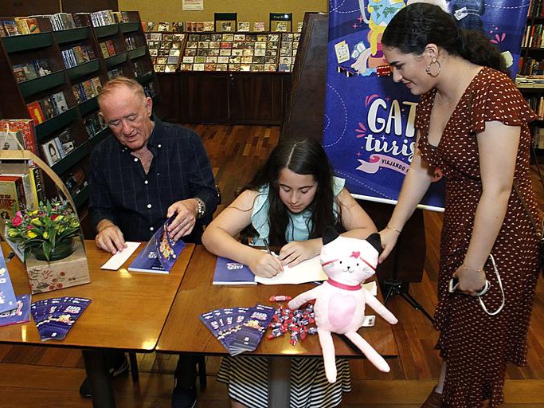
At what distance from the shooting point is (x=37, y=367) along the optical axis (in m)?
2.37

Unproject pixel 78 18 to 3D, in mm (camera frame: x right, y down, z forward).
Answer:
(-1565, -1499, 4005)

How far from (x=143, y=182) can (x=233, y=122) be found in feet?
17.9

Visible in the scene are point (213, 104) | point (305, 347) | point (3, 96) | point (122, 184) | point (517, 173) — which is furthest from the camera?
point (213, 104)

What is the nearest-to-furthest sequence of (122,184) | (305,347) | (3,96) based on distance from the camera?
(305,347), (122,184), (3,96)

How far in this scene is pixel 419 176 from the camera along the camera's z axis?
5.86 ft

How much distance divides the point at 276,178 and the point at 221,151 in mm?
4492

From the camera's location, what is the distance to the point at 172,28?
7574 millimetres

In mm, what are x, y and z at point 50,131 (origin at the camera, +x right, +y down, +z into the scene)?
(-1399, -456, 3134)

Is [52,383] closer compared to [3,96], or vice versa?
[52,383]

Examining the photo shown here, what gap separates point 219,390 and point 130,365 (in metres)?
0.45

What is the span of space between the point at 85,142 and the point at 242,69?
3921 mm

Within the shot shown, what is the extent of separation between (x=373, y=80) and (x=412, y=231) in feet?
3.48

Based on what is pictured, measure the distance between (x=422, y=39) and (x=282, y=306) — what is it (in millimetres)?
865

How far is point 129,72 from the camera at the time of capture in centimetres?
516

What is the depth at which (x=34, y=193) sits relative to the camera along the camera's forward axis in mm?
2423

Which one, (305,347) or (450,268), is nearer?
(305,347)

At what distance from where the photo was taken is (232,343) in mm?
1229

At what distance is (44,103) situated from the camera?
10.4ft

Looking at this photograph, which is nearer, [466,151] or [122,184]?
[466,151]

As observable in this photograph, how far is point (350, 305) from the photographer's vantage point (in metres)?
1.21

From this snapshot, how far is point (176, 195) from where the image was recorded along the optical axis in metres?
2.16

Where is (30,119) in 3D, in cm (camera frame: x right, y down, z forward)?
(-134, -47, 276)
